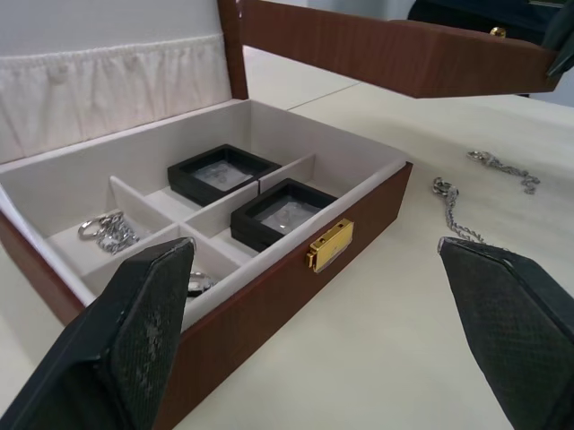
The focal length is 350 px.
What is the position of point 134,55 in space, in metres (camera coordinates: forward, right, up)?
(0.268, -0.115, 0.119)

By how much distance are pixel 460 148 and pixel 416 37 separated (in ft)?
0.920

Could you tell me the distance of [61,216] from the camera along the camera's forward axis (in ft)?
0.775

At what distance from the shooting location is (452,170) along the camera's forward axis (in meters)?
0.368

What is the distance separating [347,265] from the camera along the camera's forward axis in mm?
241

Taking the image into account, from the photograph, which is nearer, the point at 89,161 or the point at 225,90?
the point at 89,161

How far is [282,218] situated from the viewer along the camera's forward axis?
26.0 centimetres

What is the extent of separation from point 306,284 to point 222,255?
0.161 ft

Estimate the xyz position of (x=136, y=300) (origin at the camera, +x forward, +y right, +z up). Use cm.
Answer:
(6.4, -2.7, -1.6)

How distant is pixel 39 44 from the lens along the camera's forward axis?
0.729 feet

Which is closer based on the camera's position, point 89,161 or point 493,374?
point 493,374

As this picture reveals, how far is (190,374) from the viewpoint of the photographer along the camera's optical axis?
14.3 centimetres

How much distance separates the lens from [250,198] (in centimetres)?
26.3

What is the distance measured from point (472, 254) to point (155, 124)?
0.830 ft

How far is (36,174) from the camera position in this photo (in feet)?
0.703

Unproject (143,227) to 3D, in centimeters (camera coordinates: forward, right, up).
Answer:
(25.1, -10.2, -1.0)

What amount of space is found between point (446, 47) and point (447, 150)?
26.0cm

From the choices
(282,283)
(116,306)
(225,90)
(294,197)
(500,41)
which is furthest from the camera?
(225,90)

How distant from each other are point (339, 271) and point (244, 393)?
97mm

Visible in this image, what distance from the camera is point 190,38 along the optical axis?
0.990ft

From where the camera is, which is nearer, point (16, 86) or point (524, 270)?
point (524, 270)

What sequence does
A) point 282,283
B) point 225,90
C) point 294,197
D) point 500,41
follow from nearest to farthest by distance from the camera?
1. point 282,283
2. point 500,41
3. point 294,197
4. point 225,90

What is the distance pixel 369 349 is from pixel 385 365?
0.038ft
